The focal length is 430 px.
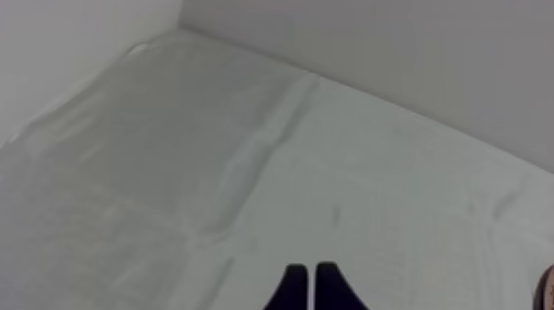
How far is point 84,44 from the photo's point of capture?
18.54 inches

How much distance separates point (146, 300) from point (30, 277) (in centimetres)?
10.1

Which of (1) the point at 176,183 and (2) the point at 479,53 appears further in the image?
(2) the point at 479,53

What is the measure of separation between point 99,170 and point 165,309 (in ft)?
0.545

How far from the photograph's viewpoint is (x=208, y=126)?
466 mm

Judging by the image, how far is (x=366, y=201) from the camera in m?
0.420

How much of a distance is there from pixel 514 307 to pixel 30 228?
17.68 inches

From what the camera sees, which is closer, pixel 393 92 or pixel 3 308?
pixel 3 308

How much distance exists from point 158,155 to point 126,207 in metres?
0.077

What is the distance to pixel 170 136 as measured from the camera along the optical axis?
44.3 centimetres

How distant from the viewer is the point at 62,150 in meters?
0.397

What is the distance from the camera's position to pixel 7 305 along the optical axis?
0.264 meters

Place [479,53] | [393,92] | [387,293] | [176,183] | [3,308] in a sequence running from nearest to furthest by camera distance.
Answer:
[3,308] → [387,293] → [176,183] → [479,53] → [393,92]

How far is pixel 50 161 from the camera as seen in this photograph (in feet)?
1.259

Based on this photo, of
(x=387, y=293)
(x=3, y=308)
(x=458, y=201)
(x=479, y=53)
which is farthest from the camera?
(x=479, y=53)

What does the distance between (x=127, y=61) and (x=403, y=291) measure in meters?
0.446

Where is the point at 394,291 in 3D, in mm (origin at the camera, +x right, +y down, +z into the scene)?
(99, 116, 337)

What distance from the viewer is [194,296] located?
302 mm

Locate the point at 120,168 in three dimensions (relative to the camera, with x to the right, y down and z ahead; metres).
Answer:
(-0.153, 0.012, 0.395)

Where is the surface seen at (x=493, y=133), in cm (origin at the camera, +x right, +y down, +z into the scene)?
(31.5, -3.5, 56.2)

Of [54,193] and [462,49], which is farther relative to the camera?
[462,49]

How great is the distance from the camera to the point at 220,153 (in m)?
0.435

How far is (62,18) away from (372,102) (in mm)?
417
